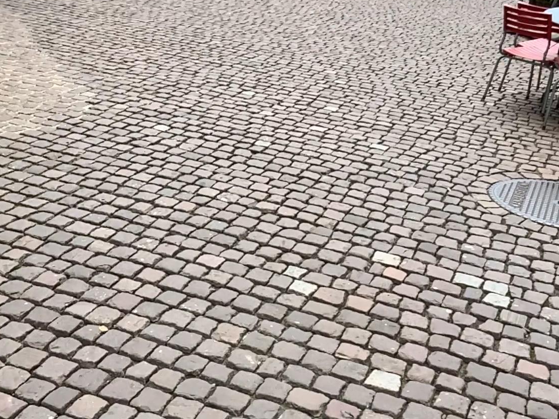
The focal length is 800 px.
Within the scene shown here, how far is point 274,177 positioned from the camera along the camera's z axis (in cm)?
425

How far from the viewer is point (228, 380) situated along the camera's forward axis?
2544 millimetres

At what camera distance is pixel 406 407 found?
2503 millimetres

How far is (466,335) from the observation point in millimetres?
2970

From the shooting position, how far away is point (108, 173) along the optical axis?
416 cm

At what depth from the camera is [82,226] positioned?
11.6 ft

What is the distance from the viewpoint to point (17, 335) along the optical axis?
8.73ft

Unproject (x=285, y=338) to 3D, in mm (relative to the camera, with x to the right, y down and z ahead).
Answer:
(21, 448, 2816)

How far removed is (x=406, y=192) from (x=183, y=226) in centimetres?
128

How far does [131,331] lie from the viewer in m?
2.75

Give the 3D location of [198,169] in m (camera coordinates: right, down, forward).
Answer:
(-0.43, -0.21, 4.26)

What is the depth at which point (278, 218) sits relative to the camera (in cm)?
379

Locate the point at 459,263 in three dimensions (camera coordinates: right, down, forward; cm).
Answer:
(79, 24, 356)
